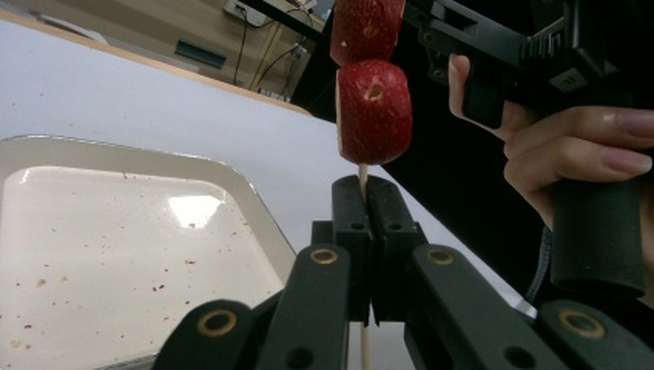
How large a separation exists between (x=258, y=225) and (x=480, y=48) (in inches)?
7.02

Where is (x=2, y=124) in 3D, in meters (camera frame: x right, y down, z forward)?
(-0.205, -0.039, 0.210)

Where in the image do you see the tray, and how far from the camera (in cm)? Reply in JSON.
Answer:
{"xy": [116, 255], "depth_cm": 17.2}

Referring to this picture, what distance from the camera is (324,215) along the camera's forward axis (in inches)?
13.01

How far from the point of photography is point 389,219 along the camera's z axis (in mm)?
81

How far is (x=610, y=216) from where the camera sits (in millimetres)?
116

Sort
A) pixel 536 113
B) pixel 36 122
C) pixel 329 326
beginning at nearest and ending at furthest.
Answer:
pixel 329 326 < pixel 536 113 < pixel 36 122

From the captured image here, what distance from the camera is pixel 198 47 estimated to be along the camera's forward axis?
53.85 inches

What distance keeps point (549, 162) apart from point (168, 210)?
21.3 cm

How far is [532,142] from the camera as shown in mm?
146

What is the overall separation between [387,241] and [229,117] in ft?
1.20

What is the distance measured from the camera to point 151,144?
276 mm

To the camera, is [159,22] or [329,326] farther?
[159,22]

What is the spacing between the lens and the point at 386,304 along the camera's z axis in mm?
78

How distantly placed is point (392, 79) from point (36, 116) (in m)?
0.26

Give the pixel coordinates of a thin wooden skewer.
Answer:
(363, 176)

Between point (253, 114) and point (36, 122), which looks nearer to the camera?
point (36, 122)

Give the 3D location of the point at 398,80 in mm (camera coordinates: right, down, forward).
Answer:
(19, -28, 90)

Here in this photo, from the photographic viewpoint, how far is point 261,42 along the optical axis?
57.14 inches
